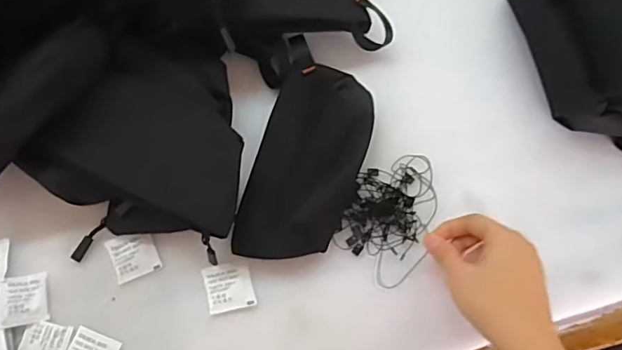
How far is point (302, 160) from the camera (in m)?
0.45
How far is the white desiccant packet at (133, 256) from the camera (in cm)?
45.2
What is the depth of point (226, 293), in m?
0.43
